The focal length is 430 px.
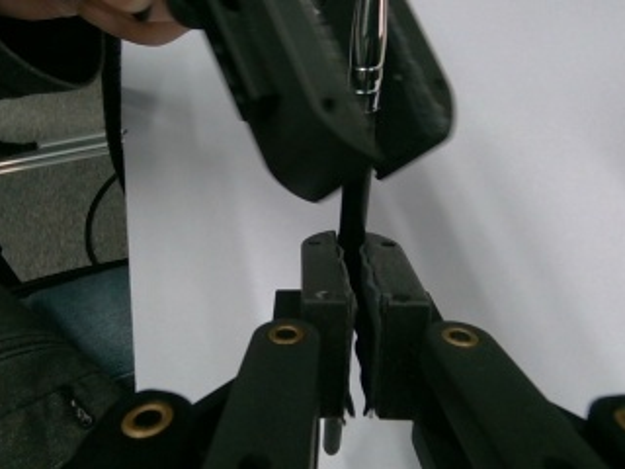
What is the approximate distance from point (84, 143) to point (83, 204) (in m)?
0.20

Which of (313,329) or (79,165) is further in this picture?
(79,165)

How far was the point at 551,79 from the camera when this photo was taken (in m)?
0.26

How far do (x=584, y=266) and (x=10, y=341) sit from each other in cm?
29.0

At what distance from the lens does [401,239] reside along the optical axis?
0.21 metres

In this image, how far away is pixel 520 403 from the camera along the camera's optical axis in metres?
0.05

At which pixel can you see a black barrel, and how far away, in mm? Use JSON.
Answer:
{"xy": [352, 210], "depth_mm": 95}

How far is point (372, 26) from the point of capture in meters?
0.07

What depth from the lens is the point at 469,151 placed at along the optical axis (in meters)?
0.23

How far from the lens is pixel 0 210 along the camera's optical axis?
97.7cm

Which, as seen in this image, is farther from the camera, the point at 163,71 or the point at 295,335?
the point at 163,71

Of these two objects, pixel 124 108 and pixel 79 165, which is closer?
pixel 124 108

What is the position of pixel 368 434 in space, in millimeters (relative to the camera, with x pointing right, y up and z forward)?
(21, -76, 162)

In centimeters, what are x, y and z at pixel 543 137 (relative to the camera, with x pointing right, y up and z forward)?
(12.9, 5.4, 23.7)

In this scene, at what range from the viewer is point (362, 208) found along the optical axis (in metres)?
0.10

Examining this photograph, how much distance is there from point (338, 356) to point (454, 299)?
12.8cm

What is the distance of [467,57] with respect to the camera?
0.28 m

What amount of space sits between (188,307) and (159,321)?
14 millimetres
